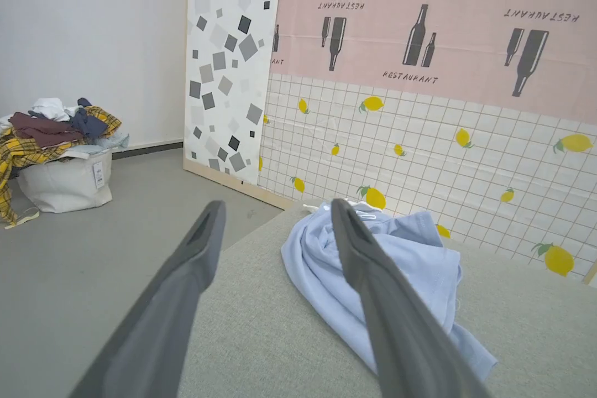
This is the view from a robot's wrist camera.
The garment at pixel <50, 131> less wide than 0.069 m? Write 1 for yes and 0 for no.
0
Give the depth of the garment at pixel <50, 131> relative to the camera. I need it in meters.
0.988
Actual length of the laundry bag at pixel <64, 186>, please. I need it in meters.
0.345
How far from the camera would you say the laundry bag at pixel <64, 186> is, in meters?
1.091
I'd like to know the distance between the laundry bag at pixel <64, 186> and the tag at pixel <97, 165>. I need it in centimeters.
14.9
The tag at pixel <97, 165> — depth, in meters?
1.130
